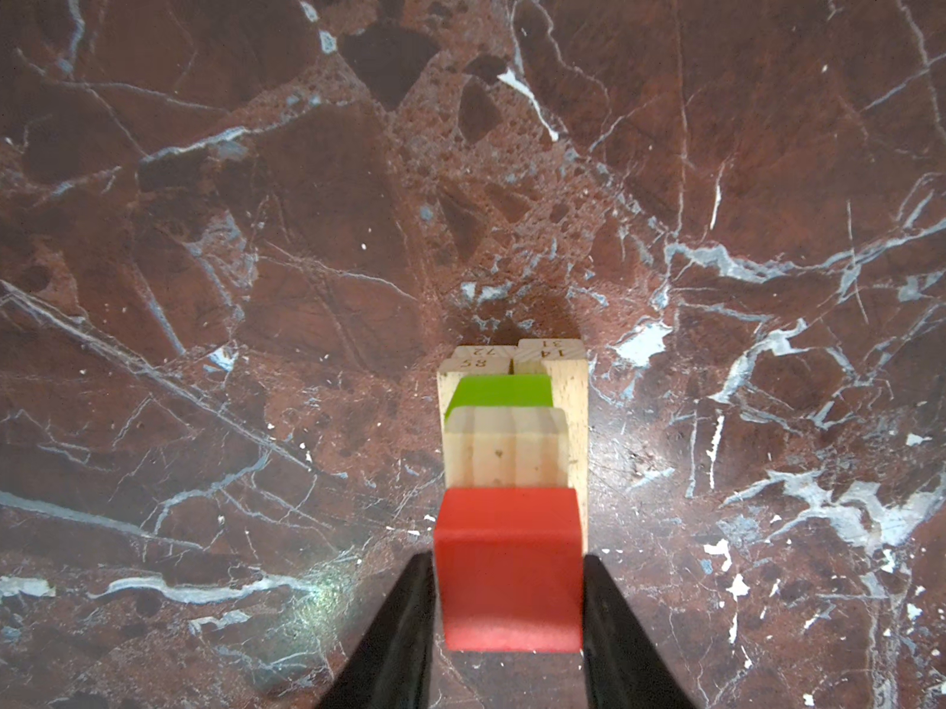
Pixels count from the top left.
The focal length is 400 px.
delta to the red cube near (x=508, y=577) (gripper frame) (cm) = right by 0.0, up by 1.3, back by 0.7
